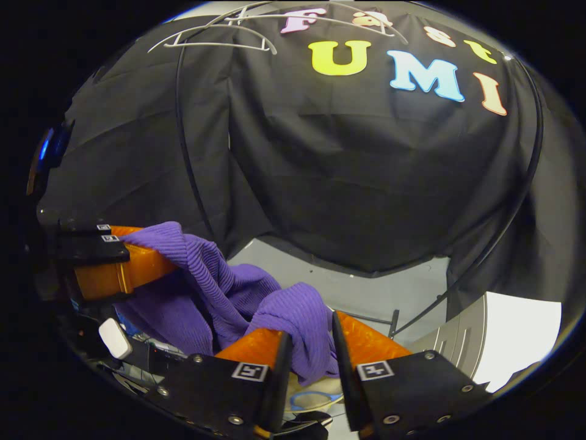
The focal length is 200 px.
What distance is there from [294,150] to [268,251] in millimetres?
851

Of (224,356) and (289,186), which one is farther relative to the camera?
(289,186)

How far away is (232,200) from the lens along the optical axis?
3.878 ft

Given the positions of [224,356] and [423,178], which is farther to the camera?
[423,178]

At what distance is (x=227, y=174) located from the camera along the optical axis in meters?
1.080

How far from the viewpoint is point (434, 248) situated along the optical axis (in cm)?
103.9

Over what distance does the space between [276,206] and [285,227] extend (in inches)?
6.75

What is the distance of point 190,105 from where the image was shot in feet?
2.346

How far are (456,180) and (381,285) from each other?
87.7 centimetres

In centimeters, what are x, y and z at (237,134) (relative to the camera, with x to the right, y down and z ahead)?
(-32.0, -54.3, 97.6)

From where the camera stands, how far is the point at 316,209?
104.4 cm

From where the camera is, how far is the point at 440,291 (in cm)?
99.9

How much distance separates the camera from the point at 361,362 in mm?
61

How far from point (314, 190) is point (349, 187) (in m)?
0.184

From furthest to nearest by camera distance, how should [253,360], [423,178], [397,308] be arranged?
[397,308], [423,178], [253,360]

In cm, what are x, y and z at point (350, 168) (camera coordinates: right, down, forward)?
(26.0, -26.8, 84.4)

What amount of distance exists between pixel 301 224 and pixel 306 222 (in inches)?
1.61

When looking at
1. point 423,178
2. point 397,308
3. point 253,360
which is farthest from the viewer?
point 397,308

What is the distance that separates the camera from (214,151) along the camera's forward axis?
0.964 meters

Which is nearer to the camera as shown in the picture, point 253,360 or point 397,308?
point 253,360

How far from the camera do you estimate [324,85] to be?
0.685 m

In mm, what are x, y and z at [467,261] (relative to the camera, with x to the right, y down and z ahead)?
(1174, 319, 910)

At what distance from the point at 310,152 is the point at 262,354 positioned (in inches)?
36.49
